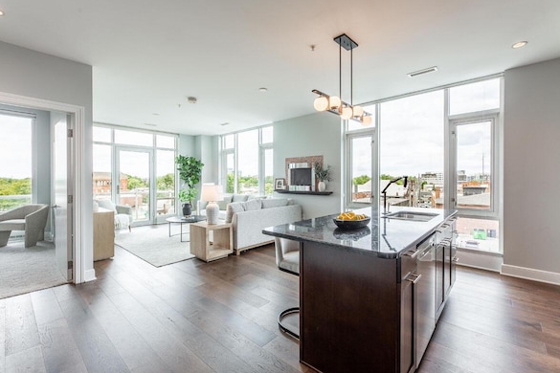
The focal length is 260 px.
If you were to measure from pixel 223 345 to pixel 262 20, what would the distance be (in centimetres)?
279

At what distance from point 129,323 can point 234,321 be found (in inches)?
36.4

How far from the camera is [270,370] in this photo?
177cm

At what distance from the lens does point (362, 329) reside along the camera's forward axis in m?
1.55

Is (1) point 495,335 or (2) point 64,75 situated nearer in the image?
(1) point 495,335

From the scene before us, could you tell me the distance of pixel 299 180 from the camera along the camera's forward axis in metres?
5.96

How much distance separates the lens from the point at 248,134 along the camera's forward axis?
7.56m

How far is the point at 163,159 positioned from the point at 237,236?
476 cm

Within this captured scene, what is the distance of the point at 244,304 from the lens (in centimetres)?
270

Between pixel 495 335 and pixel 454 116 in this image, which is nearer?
pixel 495 335

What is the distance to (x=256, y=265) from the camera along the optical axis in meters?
3.95

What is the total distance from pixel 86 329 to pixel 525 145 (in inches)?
206

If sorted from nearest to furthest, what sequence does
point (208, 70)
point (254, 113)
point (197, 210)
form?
point (208, 70), point (254, 113), point (197, 210)

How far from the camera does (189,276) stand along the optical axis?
345 cm

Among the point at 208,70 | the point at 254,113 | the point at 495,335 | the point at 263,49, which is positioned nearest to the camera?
the point at 495,335

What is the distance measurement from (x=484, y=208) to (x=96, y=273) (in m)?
5.62

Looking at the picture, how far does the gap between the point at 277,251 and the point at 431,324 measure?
129 centimetres

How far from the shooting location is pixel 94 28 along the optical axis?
8.08 ft

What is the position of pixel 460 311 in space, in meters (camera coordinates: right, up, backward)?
(1.77, -1.23, -2.62)

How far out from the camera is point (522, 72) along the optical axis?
344 cm

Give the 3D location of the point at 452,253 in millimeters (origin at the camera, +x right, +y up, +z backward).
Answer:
(1786, -701, -2771)

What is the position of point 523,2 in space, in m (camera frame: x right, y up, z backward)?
(1.99, 1.51, -2.18)

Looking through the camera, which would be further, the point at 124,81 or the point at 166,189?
the point at 166,189
